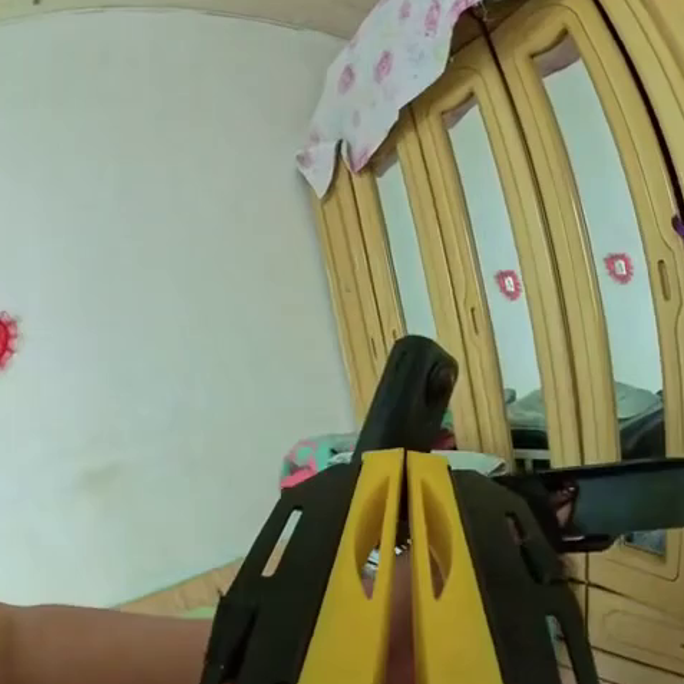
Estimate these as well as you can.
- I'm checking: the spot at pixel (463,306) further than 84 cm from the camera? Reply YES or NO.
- YES
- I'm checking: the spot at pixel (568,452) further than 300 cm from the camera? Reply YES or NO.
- NO
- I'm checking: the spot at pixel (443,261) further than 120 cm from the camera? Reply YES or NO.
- YES
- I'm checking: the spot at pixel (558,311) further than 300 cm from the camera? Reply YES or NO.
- NO
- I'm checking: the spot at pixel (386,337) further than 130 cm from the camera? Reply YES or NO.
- YES
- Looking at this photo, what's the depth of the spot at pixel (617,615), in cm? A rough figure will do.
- 111 cm
